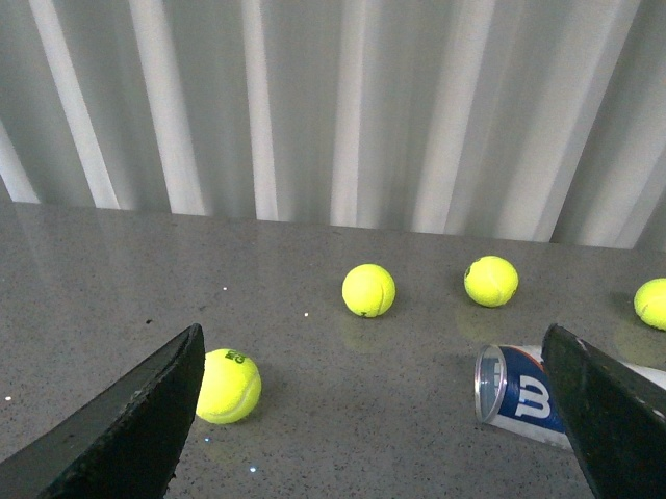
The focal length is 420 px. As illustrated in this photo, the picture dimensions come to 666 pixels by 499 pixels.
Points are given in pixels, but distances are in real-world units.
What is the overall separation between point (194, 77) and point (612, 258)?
74.7 cm

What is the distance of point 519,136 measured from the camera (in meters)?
0.658

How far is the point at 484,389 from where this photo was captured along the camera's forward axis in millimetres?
401

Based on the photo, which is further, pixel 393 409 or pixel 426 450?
pixel 393 409

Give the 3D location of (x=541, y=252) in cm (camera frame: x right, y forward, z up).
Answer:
(36.1, 71.3, 0.6)

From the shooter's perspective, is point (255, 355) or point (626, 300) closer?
point (255, 355)

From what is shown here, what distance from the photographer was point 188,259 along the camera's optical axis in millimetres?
623

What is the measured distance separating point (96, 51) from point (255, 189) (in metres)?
0.310

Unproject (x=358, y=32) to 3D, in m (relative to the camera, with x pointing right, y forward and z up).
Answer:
(0.036, 0.563, 0.305)

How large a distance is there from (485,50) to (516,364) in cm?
43.2

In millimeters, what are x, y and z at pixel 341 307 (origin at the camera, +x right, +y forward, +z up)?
(12, 547, -68)

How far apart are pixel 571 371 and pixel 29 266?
2.270ft

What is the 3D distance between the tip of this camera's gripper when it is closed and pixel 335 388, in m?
0.350

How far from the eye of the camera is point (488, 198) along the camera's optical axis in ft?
2.354

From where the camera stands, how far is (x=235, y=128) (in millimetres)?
681

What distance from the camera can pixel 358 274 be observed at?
1.683 feet

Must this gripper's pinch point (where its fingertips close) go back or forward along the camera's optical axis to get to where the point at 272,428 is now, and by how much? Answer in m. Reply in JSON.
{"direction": "forward", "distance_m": 0.284}

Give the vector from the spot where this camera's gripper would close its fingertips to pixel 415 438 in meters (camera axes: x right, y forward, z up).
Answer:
(0.069, 0.286, -0.150)

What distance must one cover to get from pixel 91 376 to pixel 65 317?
0.116 meters

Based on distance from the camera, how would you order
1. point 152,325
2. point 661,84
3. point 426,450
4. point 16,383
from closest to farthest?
point 426,450, point 16,383, point 152,325, point 661,84

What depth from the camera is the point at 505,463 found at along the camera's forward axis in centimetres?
37.1

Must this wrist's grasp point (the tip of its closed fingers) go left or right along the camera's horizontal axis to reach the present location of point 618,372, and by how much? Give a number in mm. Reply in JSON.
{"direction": "right", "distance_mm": 47}

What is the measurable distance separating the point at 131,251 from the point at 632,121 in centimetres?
78.8

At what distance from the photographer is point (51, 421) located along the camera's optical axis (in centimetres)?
37.8

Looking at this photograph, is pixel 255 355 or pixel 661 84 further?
pixel 661 84

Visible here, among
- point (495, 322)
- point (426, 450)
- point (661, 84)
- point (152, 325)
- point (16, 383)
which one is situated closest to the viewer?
point (426, 450)

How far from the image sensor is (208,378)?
356 mm
